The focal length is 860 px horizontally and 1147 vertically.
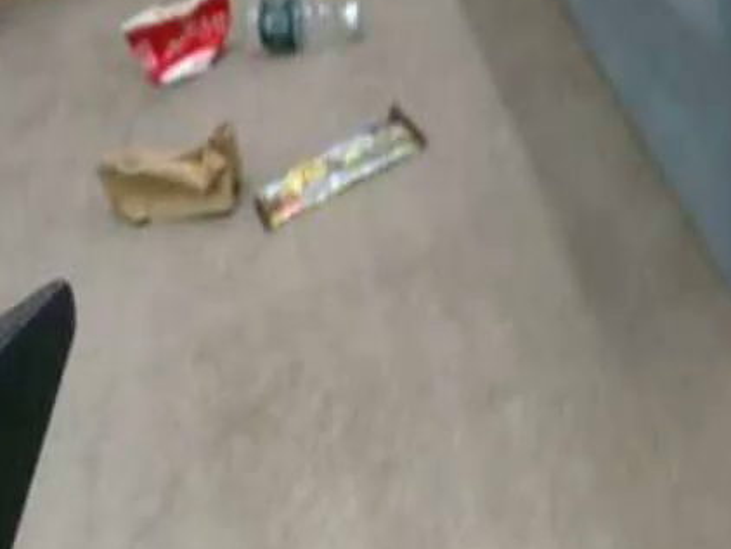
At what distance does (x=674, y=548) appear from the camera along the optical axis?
621 millimetres

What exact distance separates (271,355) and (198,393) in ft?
0.245

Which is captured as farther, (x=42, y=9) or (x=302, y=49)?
(x=42, y=9)

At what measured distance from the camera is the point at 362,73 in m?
1.177

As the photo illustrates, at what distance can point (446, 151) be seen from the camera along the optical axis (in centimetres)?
100.6

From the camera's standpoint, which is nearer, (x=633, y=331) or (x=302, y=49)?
(x=633, y=331)

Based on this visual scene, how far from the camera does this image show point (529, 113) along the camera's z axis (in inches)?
40.26

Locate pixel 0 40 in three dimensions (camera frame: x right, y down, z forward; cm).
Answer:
(-67.6, -32.5, 154.1)

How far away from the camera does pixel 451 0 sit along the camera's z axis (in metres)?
1.261

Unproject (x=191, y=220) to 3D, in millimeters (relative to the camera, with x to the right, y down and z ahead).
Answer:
(-211, -50, 1027)

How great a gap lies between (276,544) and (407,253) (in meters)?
0.295

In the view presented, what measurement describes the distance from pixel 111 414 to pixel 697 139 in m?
0.570

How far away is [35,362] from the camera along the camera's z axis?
0.375ft

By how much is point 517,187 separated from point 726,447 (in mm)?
335

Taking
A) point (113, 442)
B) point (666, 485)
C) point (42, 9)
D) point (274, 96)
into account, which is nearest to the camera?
point (666, 485)

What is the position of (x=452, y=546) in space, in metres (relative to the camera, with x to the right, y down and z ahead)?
(0.065, 0.153, 0.661)

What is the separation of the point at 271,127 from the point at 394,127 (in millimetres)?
175

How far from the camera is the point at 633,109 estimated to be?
2.905 ft

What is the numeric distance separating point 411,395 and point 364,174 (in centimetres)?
30.1

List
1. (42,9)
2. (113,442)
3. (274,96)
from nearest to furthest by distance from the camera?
(113,442) < (274,96) < (42,9)

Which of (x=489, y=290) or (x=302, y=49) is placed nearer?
(x=489, y=290)

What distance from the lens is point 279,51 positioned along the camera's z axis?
1260 millimetres

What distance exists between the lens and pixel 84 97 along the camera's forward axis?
1316 millimetres
